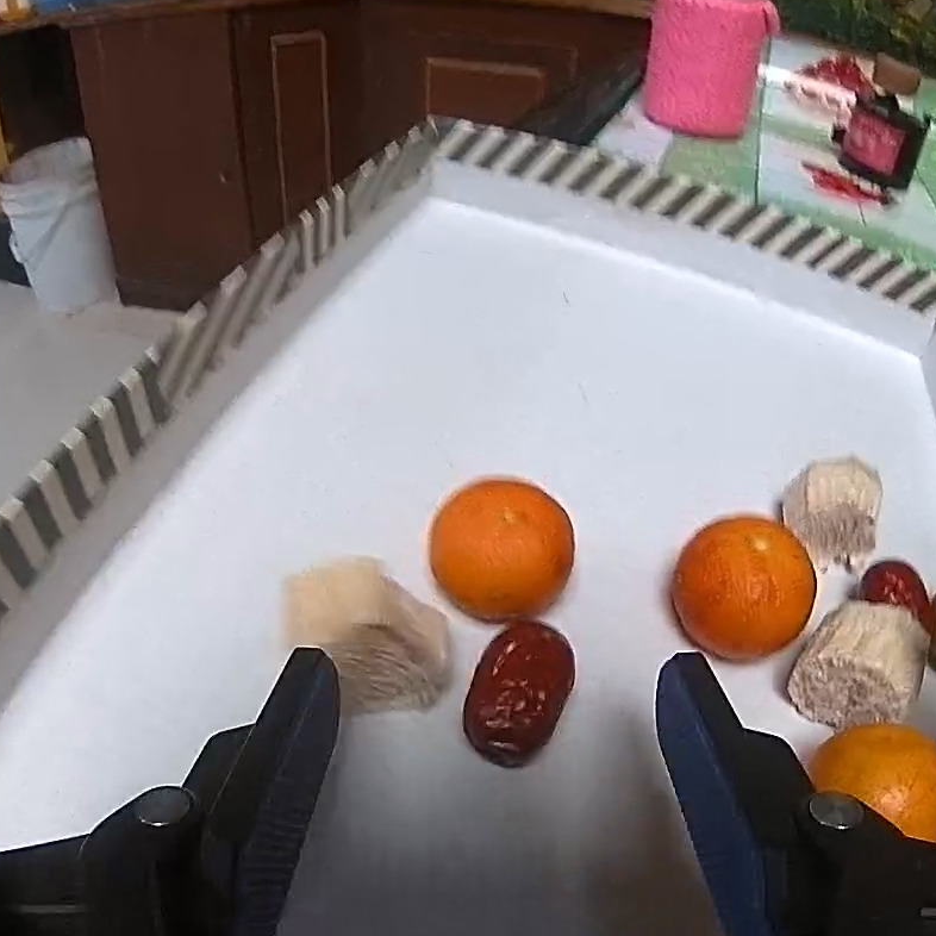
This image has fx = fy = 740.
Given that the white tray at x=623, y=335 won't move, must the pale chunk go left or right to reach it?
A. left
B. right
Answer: B
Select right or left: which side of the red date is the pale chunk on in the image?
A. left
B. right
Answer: A
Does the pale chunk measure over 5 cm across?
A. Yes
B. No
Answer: B
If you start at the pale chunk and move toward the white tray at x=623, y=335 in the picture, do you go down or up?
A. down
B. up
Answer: B
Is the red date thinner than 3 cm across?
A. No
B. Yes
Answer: B
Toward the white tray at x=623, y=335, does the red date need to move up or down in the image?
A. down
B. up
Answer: B
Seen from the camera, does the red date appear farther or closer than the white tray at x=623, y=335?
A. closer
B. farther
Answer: A
